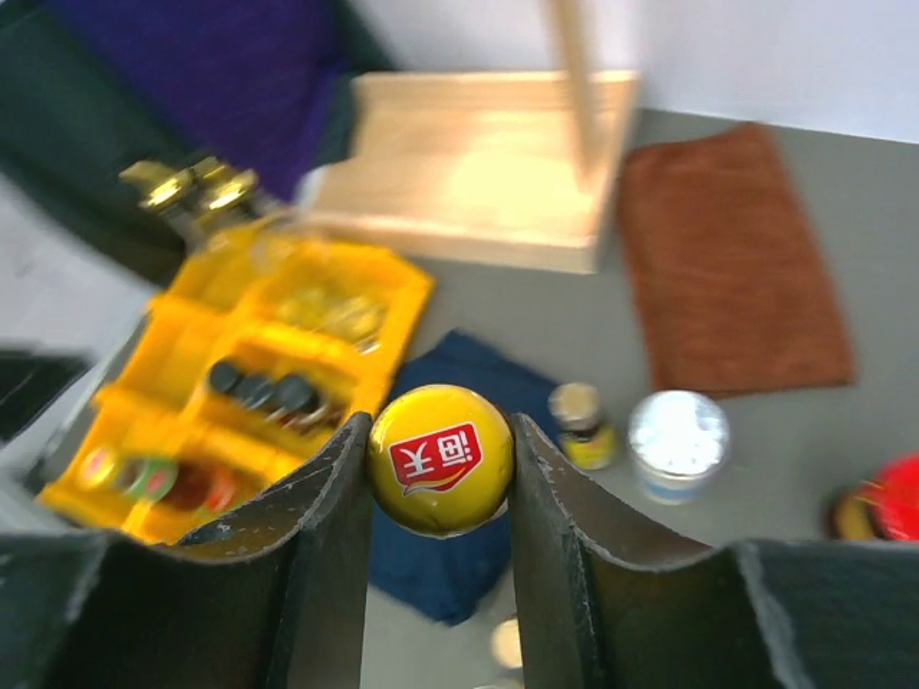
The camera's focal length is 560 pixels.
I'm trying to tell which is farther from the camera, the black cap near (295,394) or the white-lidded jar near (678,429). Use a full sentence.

Of the black cap near (295,394) and the white-lidded jar near (678,429), the one sitting further away is the black cap.

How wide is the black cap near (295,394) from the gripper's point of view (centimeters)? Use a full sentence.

The black cap near (295,394) measures 4.0 centimeters across.

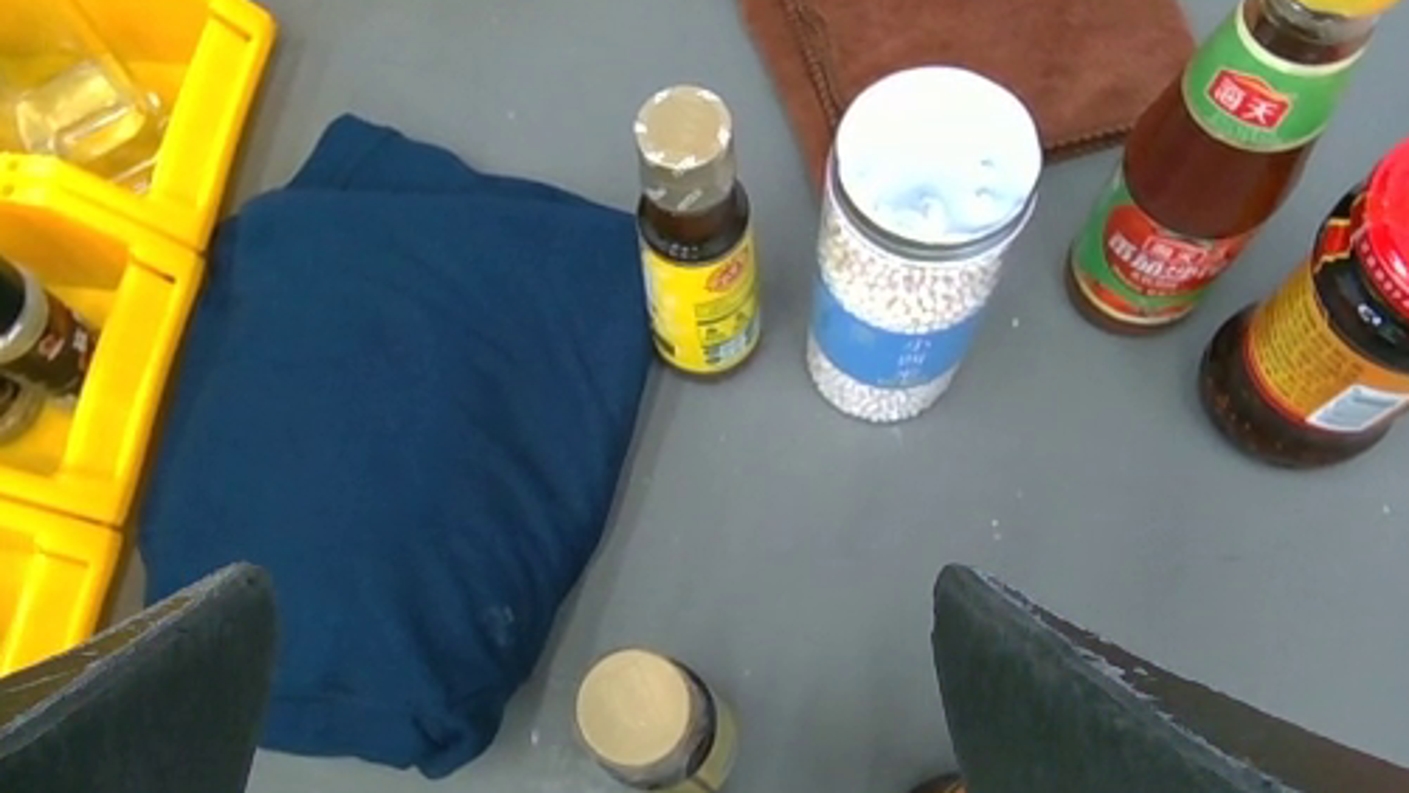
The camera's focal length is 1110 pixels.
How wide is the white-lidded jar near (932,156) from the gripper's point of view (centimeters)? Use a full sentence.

The white-lidded jar near (932,156) measures 5.2 centimeters across.

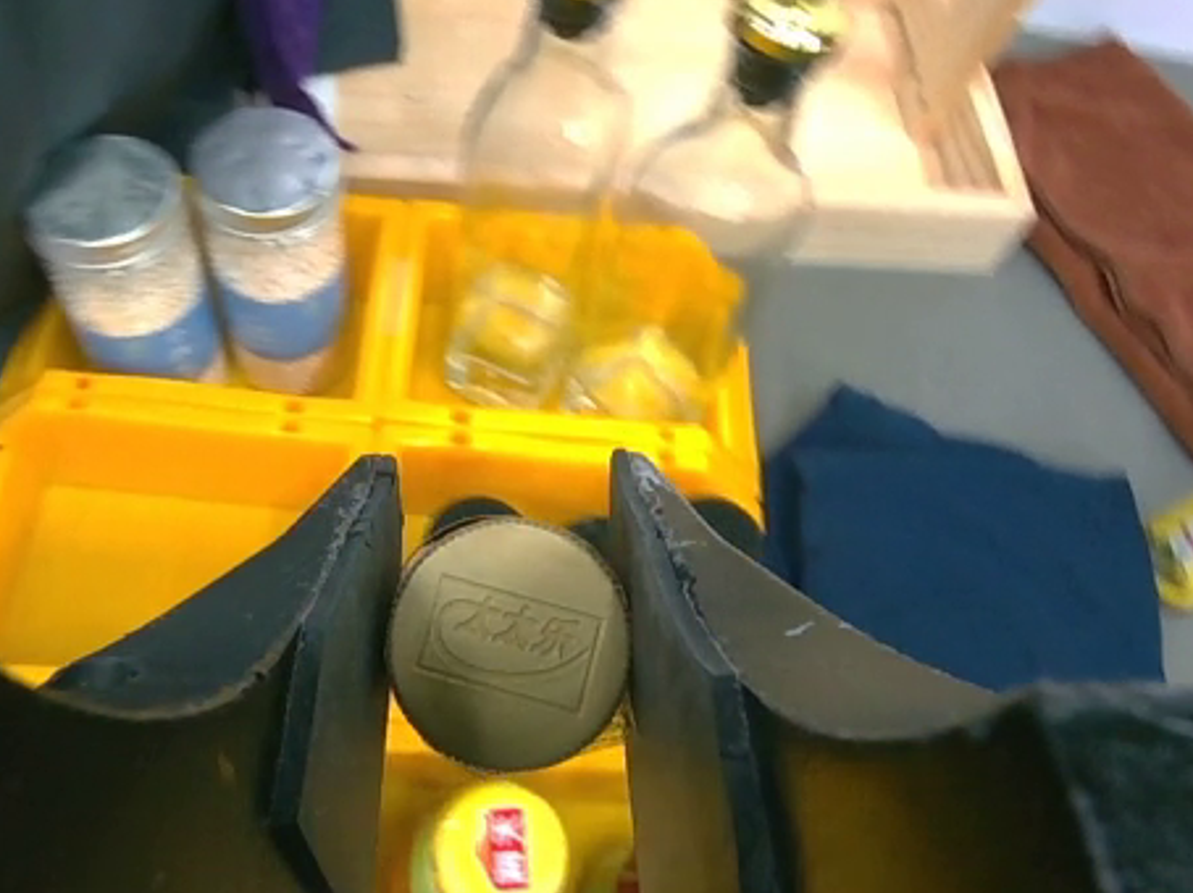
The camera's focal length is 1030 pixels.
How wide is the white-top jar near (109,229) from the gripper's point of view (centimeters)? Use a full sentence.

The white-top jar near (109,229) measures 5.6 centimeters across.

